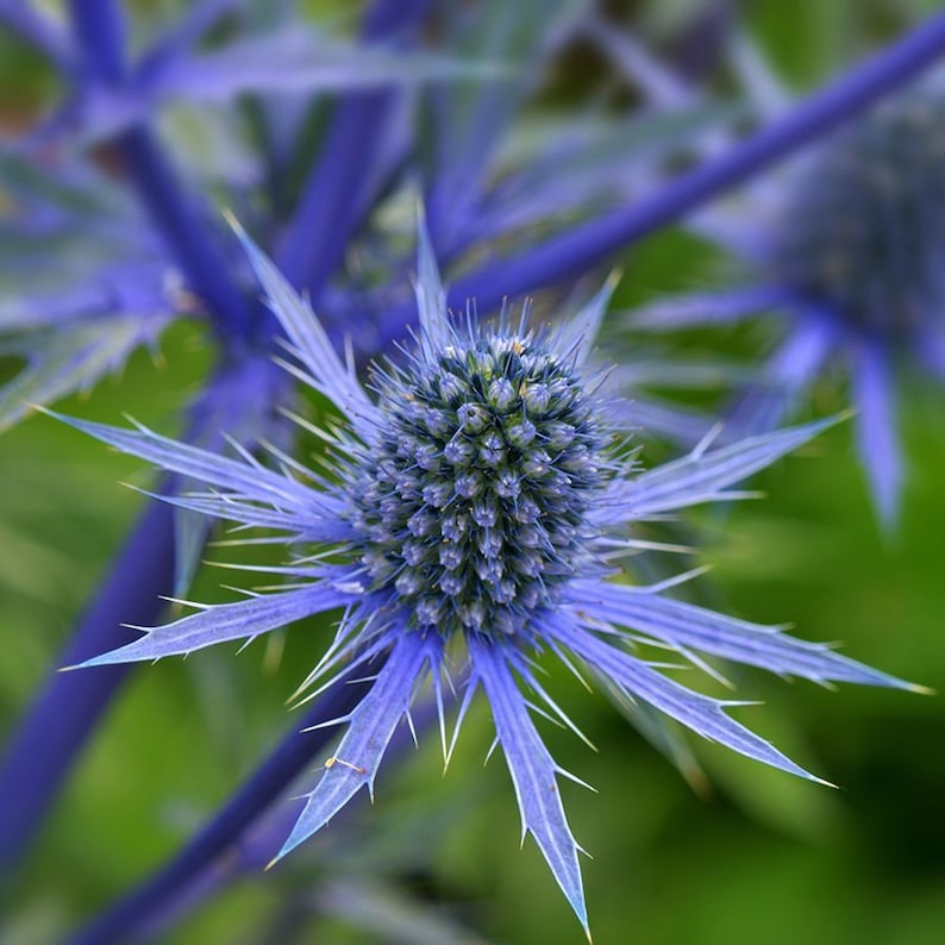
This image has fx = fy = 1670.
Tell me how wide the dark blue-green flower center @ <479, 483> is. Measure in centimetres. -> approx. 1.8 cm
